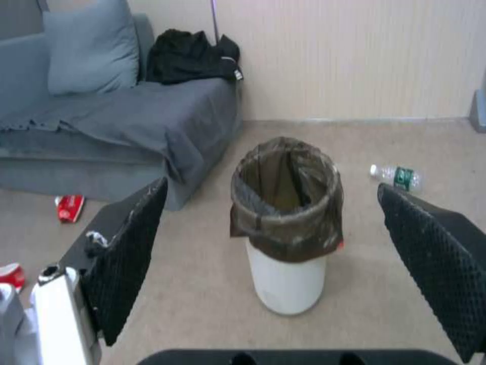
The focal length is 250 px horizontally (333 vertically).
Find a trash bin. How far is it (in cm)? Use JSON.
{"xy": [287, 196], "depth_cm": 71.8}
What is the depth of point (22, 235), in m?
1.070
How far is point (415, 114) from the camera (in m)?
1.295
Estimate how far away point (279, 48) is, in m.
1.385
